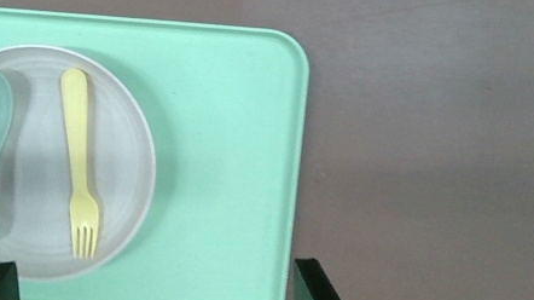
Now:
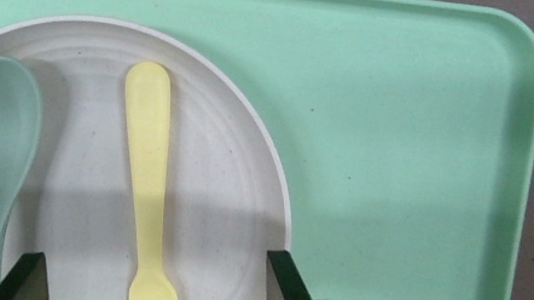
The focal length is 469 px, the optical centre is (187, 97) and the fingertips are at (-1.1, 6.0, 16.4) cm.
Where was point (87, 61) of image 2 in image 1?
[39, 69]
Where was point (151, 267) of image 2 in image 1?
[81, 191]
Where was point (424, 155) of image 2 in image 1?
[243, 119]
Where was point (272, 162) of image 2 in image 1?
[145, 129]
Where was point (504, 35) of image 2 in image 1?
[285, 46]
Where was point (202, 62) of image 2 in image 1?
[101, 68]
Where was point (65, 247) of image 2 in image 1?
[32, 179]
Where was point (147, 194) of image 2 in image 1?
[76, 148]
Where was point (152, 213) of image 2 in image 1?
[80, 159]
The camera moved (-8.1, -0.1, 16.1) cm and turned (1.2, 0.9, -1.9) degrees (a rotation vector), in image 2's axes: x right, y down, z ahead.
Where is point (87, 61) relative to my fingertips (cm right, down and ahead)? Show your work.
In image 1: (39, 69)
Lens distortion: small
With the camera's turn undone = (39, 69) rotated by (-1.2, -0.9, 1.9) degrees = (32, 74)
Disparity in x = 32 − 87 = -55 px
Pixels from centre = 32 − 187 = -155 px
Depth = (focal length × move right − pixels from centre × move ahead) ÷ disparity = (469 × (-8.1) − (-155) × 16.1) ÷ (-55) = (-3798.9 − (-2495.5)) ÷ (-55) = -1303.4 ÷ (-55) = 23.7 cm
Right of the camera = (x − centre x) × depth ÷ focal length = (87 − 187) × 23.7 ÷ 469 = -5.1 cm
Down from the camera = (y − centre y) × depth ÷ focal length = (61 − 97) × 23.7 ÷ 469 = -1.8 cm
From the fingertips = (right, down, depth) − fingertips = (-5.1, -1.8, 23.7) − (-1.1, 6.0, 16.4) = (-4.0, -7.8, 7.3) cm
Would closing now pinch that exact spot? no
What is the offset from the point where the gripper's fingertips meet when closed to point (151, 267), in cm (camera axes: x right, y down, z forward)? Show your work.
In image 1: (81, 191)
Lens distortion: small
With the camera's turn undone = (81, 191) rotated by (-1.2, -0.9, 1.9) degrees = (69, 198)
Disparity in x = 69 − 151 = -82 px
Pixels from centre = 69 − 187 = -118 px
Depth = (focal length × move right − pixels from centre × move ahead) ÷ disparity = (469 × (-8.1) − (-118) × 16.1) ÷ (-82) = (-3798.9 − (-1899.8)) ÷ (-82) = -1899.1 ÷ (-82) = 23.2 cm
Right of the camera = (x − centre x) × depth ÷ focal length = (151 − 187) × 23.2 ÷ 469 = -1.8 cm
Down from the camera = (y − centre y) × depth ÷ focal length = (267 − 97) × 23.2 ÷ 469 = 8.4 cm
From the fingertips = (right, down, depth) − fingertips = (-1.8, 8.4, 23.2) − (-1.1, 6.0, 16.4) = (-0.7, 2.4, 6.8) cm
Would closing now pinch that exact spot? no
